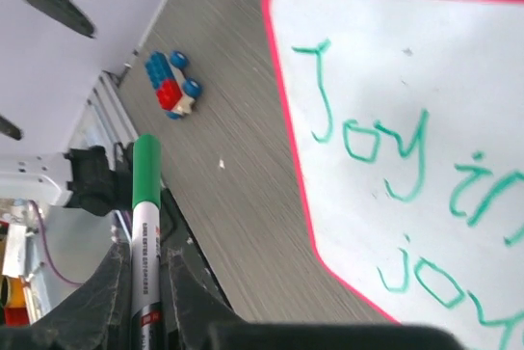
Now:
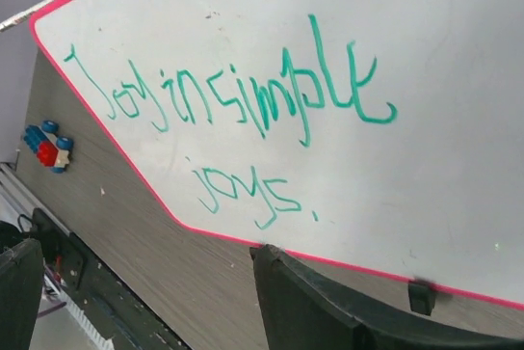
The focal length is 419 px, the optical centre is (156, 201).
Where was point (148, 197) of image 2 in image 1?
[281, 200]
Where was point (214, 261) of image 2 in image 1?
[343, 316]
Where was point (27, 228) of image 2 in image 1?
[117, 159]
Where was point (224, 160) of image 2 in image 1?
[476, 278]
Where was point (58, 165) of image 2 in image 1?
[176, 111]
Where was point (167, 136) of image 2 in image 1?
[396, 204]
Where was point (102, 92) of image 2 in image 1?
[329, 110]
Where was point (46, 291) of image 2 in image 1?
[118, 233]
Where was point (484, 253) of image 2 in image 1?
out of view
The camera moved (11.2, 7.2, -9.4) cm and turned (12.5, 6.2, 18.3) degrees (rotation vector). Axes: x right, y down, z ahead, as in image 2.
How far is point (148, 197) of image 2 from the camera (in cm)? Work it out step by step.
In image 1: (281, 200)
Lens distortion: small
With the camera's turn undone = (281, 200) rotated by (-12.5, -6.2, -18.3) degrees = (243, 258)
Disparity in x = 243 - 148 = 95 px
Pixels from centre = 243 - 156 = 87 px
Depth = (focal length * move right - pixels from centre * move ahead) / disparity = (419 * 11.2 - 87 * (-9.4)) / 95 = (4692.8 - (-817.8)) / 95 = 5510.6 / 95 = 58.0 cm
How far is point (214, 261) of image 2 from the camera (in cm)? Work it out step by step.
In image 1: (343, 316)
Lens distortion: small
With the camera's turn undone = (343, 316) rotated by (-12.5, -6.2, -18.3) degrees = (344, 351)
Disparity in x = 344 - 214 = 130 px
Pixels from centre = 344 - 156 = 188 px
Depth = (focal length * move right - pixels from centre * move ahead) / disparity = (419 * 11.2 - 188 * (-9.4)) / 130 = (4692.8 - (-1767.2)) / 130 = 6460 / 130 = 49.7 cm
